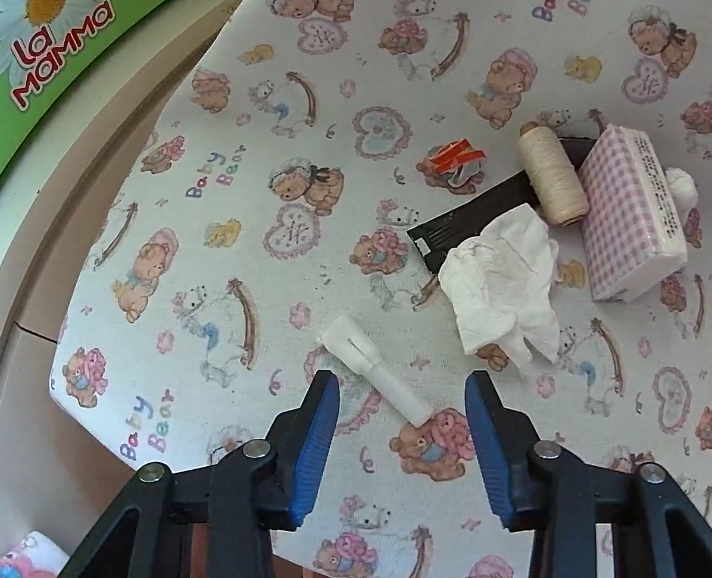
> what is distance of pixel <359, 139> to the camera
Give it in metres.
0.182 metres
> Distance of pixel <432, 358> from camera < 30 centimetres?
yes
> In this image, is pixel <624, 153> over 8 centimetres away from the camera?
yes
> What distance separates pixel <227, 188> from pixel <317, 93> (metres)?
0.073 metres
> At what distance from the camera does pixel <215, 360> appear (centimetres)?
14.4 centimetres
